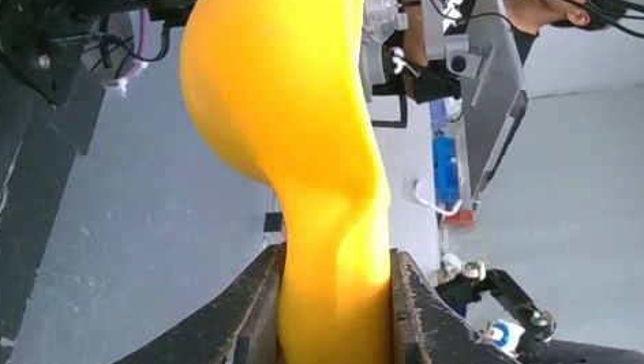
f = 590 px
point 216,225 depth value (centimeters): 70
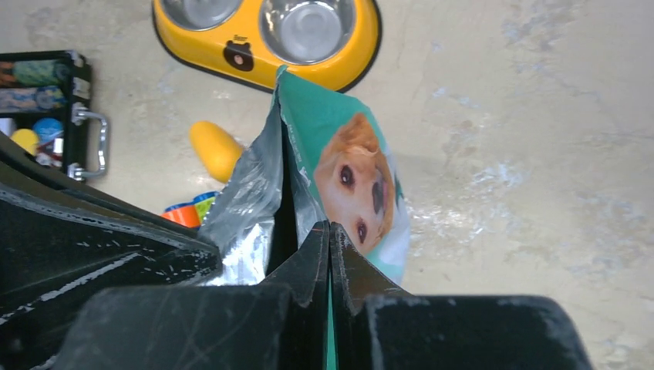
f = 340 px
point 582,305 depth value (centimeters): 45
